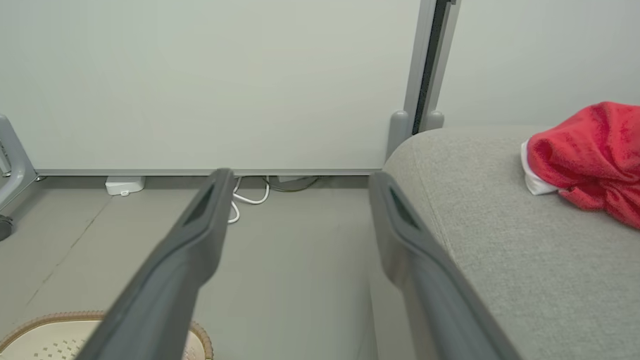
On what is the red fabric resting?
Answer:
On the grey upholstered surface.
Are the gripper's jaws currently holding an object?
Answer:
No, they are empty.
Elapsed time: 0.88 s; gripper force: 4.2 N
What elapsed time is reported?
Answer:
0.88 s
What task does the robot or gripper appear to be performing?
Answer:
It appears to be tidying up by collecting a piece of cloth and placing it in a basket.
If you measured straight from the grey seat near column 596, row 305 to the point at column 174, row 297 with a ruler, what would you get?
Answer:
around 29.8 centimeters
